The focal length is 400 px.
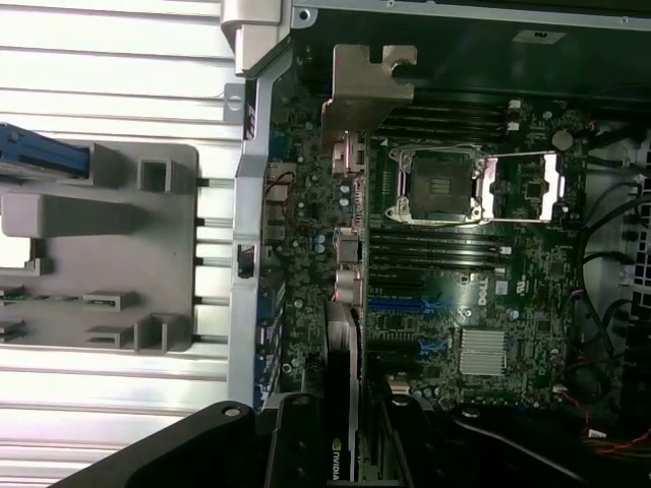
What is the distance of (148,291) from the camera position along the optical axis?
401mm

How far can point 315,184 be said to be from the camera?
0.382 meters

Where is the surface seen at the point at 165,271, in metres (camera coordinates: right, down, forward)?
(-0.160, 0.023, 0.400)

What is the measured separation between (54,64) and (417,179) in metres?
0.376

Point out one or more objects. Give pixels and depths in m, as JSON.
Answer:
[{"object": "silver bracket", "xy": [367, 87], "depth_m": 0.116}]

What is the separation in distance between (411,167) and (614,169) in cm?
20.8

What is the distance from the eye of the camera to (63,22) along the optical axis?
0.391 metres

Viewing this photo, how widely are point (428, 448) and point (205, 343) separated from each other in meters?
0.361

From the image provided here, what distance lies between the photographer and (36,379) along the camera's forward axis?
0.411 m

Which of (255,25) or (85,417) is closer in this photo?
(255,25)

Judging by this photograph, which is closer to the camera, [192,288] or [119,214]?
[119,214]

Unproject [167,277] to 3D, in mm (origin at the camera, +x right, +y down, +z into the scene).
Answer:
(-158, 28, 401)

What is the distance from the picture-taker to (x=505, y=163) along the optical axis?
0.382 metres

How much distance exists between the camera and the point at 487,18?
23.4 centimetres

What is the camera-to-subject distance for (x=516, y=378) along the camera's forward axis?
39.6 centimetres

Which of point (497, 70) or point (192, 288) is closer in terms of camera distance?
point (497, 70)

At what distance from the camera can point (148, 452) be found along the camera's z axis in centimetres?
7.9

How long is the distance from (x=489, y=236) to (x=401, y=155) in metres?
0.116
